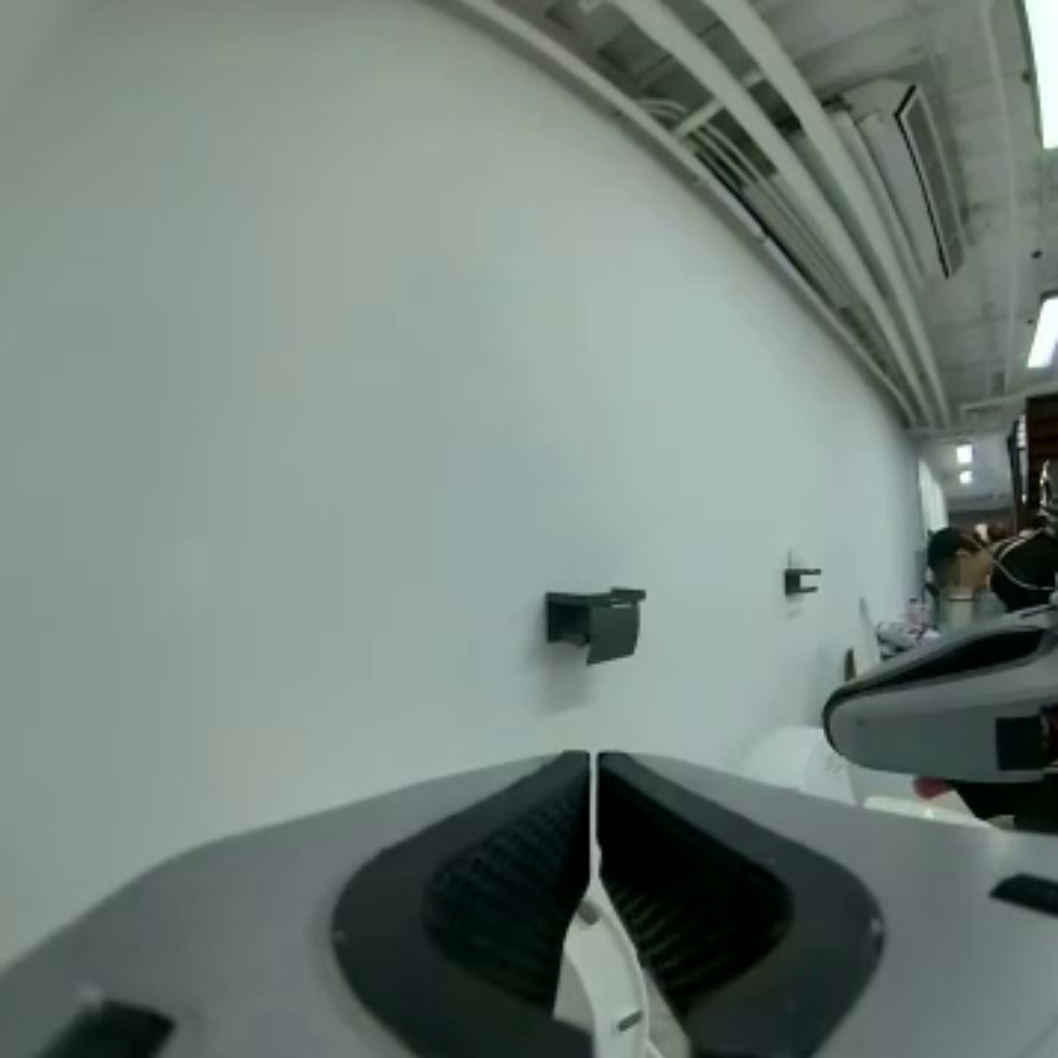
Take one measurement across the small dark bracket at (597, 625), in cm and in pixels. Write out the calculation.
True span ≈ 17.4 cm
Edges: (546, 625), (638, 625)
Span in pixels = 638 - 546 = 92 px
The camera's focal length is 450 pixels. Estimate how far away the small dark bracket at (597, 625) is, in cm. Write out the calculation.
Distance = focal length * true span / span in pixels = 450 * 17.4 / 92 = 85.1 cm
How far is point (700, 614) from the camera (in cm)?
118.6
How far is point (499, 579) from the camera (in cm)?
77.6
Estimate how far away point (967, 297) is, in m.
2.21
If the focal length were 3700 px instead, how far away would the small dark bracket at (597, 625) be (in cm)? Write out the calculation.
Distance = focal length * true span / span in pixels = 3700 * 17.4 / 92 = 699.8 cm
